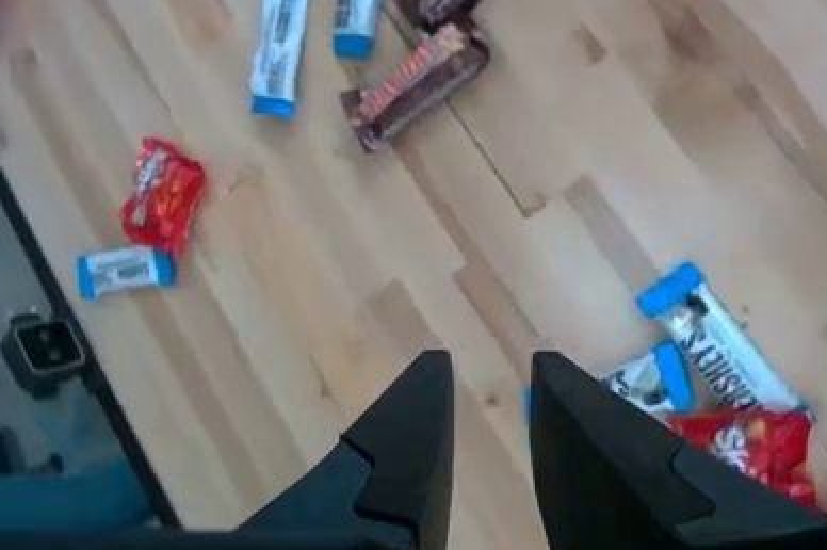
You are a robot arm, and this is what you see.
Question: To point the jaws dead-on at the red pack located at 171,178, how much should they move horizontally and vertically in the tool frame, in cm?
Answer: left by 20.0 cm, down by 5.3 cm

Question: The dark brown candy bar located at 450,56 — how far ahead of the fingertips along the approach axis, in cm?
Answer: roughly 30.4 cm

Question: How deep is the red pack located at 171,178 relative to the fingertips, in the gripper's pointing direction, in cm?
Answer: roughly 38.3 cm

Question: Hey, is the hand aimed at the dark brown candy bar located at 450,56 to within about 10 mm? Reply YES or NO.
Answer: NO

